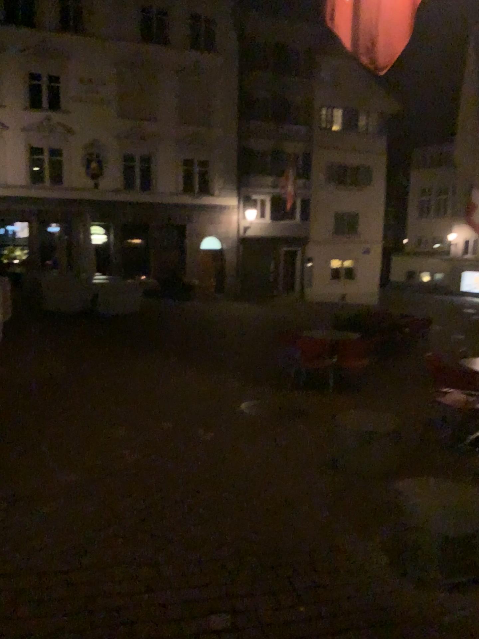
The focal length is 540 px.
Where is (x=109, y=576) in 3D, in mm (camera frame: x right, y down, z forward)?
(-625, 1281, 2598)

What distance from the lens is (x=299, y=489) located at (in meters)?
3.78

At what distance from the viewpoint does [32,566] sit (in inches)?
104

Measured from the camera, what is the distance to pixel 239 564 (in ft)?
9.12

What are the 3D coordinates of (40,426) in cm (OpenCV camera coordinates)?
(-172, 99, 463)

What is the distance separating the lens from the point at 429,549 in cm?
270

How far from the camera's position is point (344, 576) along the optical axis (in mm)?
2729

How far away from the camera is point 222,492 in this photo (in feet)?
11.9

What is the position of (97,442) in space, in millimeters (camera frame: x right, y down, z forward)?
(-1162, 1064, 4406)

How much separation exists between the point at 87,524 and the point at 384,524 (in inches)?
69.5

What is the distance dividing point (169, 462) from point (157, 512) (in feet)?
2.76

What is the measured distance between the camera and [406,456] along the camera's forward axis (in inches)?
170

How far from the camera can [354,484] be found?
386 cm

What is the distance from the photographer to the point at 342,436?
4.93 meters
